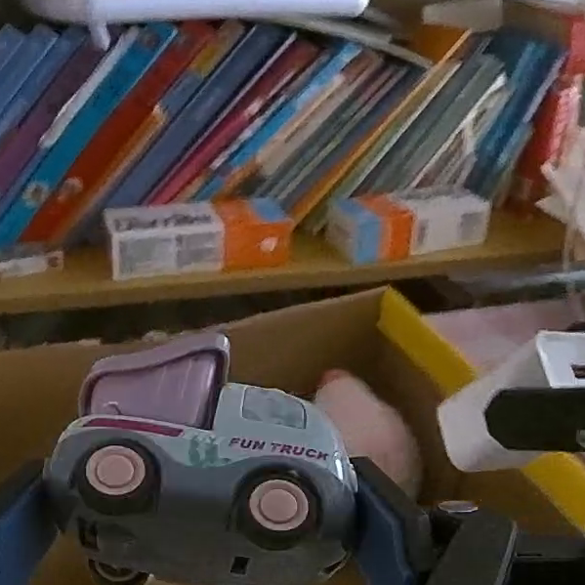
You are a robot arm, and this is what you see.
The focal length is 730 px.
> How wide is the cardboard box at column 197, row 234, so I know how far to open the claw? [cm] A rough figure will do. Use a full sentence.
Edge to edge, the cardboard box at column 197, row 234 spans 6 cm.
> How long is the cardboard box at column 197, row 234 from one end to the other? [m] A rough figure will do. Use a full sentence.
The estimate for the length of the cardboard box at column 197, row 234 is 0.15 m.
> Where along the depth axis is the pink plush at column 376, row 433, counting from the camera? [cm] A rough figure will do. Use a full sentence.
The distance between the lens and the pink plush at column 376, row 433 is 36 cm.
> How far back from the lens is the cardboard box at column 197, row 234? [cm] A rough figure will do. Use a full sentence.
The camera sees the cardboard box at column 197, row 234 at a depth of 57 cm.
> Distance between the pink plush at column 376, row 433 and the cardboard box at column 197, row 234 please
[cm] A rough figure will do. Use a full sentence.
The actual distance between the pink plush at column 376, row 433 and the cardboard box at column 197, row 234 is close to 26 cm.
